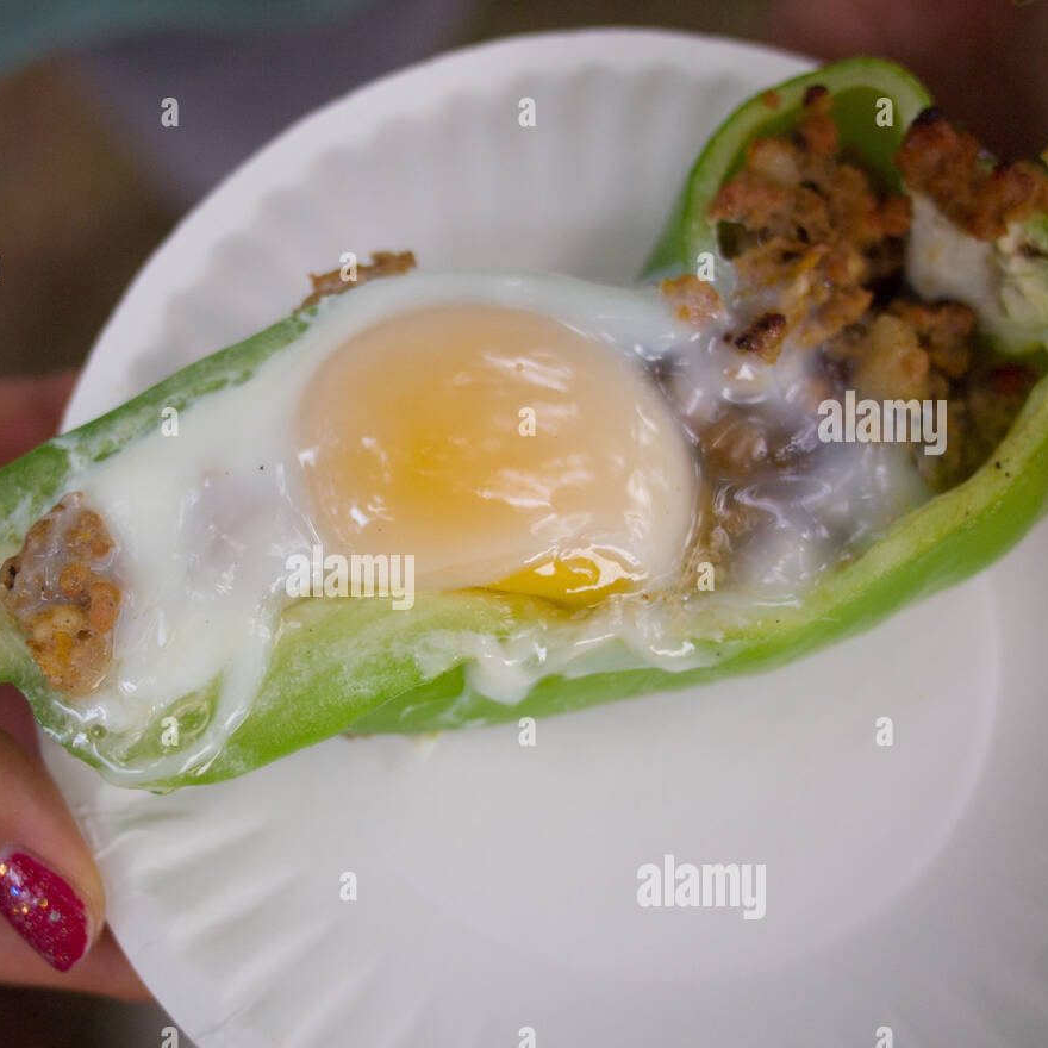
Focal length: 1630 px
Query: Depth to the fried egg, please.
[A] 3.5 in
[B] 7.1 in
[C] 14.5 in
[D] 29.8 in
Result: B
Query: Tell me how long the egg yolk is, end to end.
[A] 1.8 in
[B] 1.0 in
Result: A
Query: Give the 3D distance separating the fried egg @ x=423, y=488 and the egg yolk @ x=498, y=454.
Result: 0.4 in
